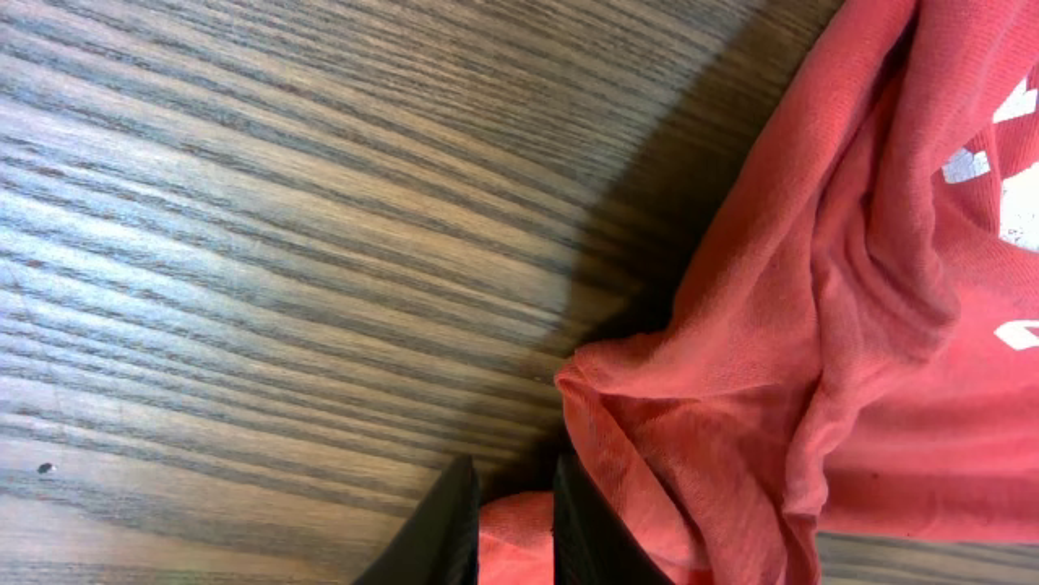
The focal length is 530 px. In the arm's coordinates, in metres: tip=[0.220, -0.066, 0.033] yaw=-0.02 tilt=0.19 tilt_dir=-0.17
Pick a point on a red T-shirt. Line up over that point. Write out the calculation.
Red T-shirt: at (823, 405)
Going straight down, the gripper lands at: (482, 338)
Gap right in the image ≈ 0.094 m
Gap up in the image ≈ -0.021 m
Image right, in the arm's axes = (cos(yaw), sin(yaw)) = (cos(-0.02), sin(-0.02)) = (1.000, -0.020)
Image up, in the arm's axes = (-sin(yaw), cos(yaw)) = (0.020, 1.000)
Move = gap right × image right + gap up × image up = 0.094 × (1.000, -0.020) + (-0.021) × (0.020, 1.000) = (0.094, -0.023) m
Target = tip + move = (0.220, -0.066) + (0.094, -0.023) = (0.314, -0.089) m
Distance to move = √(0.094² + (-0.023)²) = 0.097 m
Lined up to begin with (within 0.02 m)? 0.097 ≥ 0.02, so no
